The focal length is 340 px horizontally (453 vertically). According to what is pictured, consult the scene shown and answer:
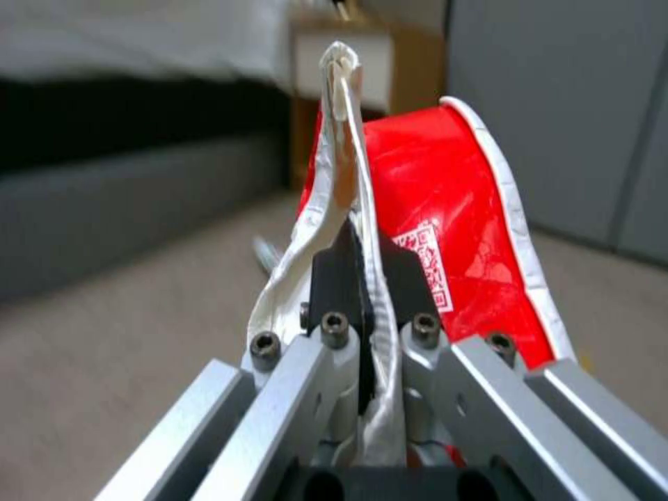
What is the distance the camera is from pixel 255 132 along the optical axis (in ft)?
3.555

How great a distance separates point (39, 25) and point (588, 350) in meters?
1.065

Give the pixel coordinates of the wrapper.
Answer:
(445,188)

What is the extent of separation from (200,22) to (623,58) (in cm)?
110.5

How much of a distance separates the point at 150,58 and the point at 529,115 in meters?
1.059

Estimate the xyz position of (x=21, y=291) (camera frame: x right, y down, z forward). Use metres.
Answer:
(-0.611, 0.054, 0.661)

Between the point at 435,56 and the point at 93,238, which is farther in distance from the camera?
the point at 435,56

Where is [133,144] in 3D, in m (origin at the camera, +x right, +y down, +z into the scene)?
(-0.464, -0.190, 0.779)

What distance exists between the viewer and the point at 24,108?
61.3cm

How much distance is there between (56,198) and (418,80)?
3.011ft

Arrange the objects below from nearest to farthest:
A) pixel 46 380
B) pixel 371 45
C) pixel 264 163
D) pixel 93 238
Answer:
pixel 46 380 < pixel 93 238 < pixel 371 45 < pixel 264 163

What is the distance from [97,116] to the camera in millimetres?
708

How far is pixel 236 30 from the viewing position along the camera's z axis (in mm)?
895

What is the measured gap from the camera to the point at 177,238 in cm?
89.1

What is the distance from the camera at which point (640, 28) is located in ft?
2.850

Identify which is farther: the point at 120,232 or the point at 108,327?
the point at 120,232

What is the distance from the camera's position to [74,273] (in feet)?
2.343

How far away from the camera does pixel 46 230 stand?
65.6cm
